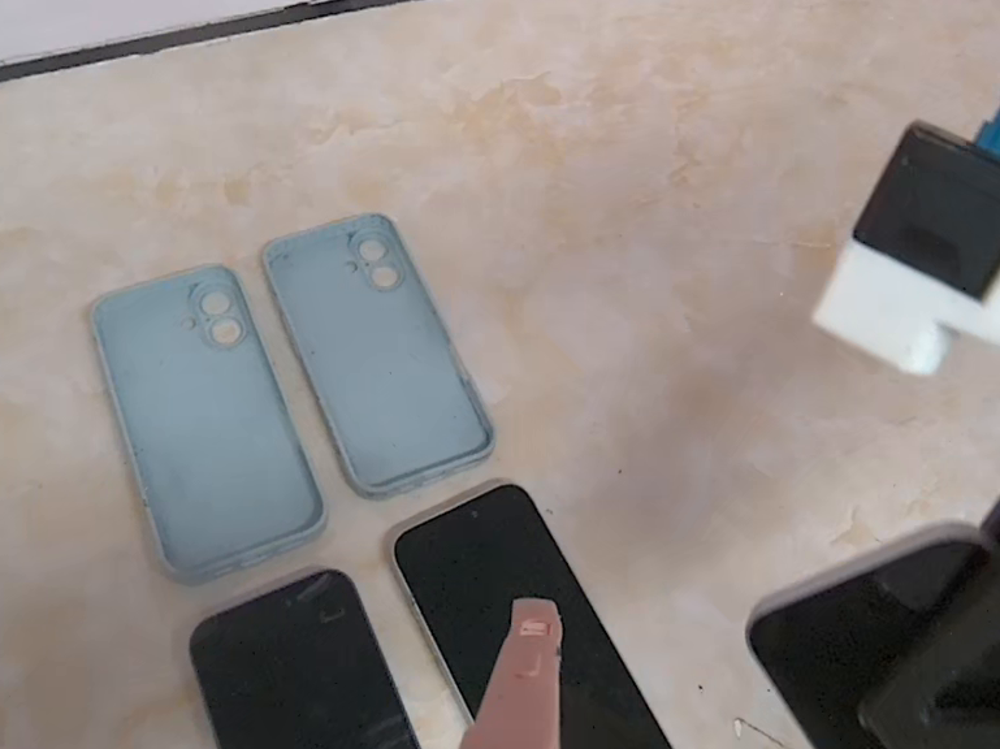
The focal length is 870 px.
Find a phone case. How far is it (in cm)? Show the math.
Location: (371, 340)
Opposite edges: (309, 379), (443, 323)
Size in the image = √((443 - 309)² + (379 - 323)²) = 145 px
Actual size ≈ 7.5 cm
Distance from the camera = focal length × actual size / size in the image = 870 × 7.5 / 145 = 45.0 cm
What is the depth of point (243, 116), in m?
0.51
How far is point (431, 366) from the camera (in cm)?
44.1
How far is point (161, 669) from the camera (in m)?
0.35
